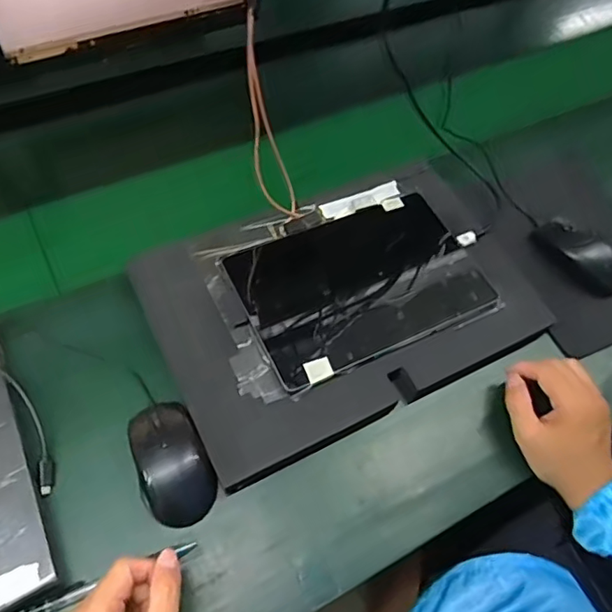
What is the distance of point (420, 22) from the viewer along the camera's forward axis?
1419 mm

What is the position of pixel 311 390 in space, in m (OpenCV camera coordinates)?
(0.006, 0.080, 0.515)

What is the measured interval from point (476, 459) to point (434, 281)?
18.6cm

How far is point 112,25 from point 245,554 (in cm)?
69.1

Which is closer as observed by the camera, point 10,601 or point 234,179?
point 10,601

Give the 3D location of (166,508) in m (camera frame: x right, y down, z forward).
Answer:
(-0.119, 0.174, 0.470)

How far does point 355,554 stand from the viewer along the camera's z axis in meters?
0.476

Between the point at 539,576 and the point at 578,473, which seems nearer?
the point at 578,473

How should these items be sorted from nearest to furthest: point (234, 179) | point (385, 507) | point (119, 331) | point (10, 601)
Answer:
point (10, 601)
point (385, 507)
point (119, 331)
point (234, 179)

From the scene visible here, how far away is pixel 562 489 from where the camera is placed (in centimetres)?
50.5

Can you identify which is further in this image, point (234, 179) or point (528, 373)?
point (234, 179)

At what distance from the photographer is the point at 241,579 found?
45.6 centimetres

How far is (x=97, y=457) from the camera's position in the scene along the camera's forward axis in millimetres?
509

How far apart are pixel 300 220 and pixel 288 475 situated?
0.279 m

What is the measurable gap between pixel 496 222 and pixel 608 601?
0.408 meters

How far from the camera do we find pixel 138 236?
78.3cm

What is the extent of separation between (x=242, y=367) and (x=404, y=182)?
0.305m

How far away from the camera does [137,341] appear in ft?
1.815

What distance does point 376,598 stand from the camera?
98.4 centimetres

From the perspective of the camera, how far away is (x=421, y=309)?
0.571m

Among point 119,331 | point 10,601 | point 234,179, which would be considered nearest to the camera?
point 10,601

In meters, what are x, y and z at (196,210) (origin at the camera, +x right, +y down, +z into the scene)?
(-0.154, -0.135, 0.776)

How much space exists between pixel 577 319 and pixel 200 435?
466 mm
